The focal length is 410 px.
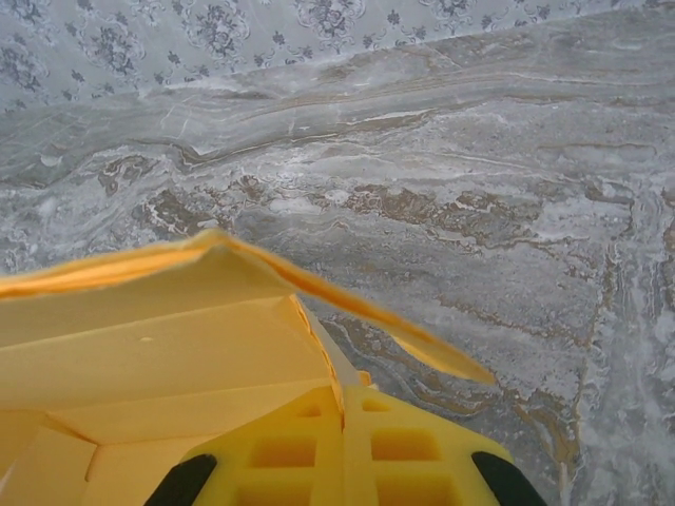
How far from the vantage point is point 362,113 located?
1.108 feet

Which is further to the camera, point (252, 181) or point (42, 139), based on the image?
point (42, 139)

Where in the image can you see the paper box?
(158, 337)

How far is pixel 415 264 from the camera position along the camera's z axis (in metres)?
0.240

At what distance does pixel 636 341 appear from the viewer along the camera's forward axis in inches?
7.53

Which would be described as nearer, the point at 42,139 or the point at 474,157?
the point at 474,157

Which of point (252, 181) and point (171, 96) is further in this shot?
point (171, 96)

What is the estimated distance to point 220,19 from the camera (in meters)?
0.399

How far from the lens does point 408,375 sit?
202mm

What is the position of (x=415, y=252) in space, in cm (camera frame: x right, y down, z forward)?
(4.5, -0.1, 24.5)

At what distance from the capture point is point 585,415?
0.177 m

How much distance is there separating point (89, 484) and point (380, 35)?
1.378ft

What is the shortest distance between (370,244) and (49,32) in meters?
0.411

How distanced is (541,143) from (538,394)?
0.574 ft

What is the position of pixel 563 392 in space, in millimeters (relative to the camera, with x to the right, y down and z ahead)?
(101, 63, 184)

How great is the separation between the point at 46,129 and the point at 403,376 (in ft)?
1.457

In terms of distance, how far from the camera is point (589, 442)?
0.560 ft

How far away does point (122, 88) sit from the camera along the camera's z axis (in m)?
0.448
